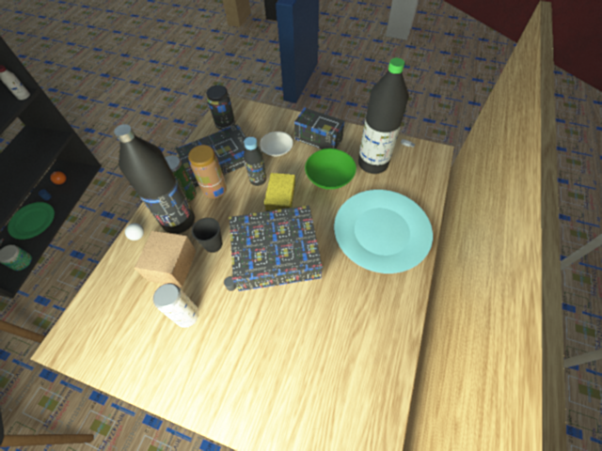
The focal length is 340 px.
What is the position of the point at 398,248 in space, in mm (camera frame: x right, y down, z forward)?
(237, 56, 835)

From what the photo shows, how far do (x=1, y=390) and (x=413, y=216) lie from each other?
1.67m

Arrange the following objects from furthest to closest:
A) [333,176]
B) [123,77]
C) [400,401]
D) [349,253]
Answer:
[123,77]
[333,176]
[349,253]
[400,401]

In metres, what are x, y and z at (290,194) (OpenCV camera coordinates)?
(-0.028, -0.081, 0.884)

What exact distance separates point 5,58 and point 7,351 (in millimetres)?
1189

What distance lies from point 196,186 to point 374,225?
49.6 cm

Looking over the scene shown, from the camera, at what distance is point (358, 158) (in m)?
0.97

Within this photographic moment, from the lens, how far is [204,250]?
84.8 centimetres

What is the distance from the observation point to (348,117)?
2086mm

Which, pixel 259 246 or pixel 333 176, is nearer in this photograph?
pixel 259 246

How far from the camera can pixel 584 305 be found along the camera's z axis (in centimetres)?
145.9

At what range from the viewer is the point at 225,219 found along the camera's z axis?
0.89m

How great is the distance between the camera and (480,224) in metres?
0.64

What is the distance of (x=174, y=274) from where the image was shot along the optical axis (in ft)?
2.45

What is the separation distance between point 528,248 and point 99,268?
0.87m

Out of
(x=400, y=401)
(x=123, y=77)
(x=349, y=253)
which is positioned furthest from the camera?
(x=123, y=77)

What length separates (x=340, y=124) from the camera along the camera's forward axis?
0.96 metres

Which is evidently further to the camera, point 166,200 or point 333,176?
point 333,176

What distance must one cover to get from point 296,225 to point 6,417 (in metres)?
1.40

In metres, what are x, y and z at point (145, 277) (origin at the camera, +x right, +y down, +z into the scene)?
(-0.358, 0.120, 0.786)

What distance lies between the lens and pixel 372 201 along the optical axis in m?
0.90

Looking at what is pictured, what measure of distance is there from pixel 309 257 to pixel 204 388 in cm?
34.0

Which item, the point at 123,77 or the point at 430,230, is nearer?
the point at 430,230
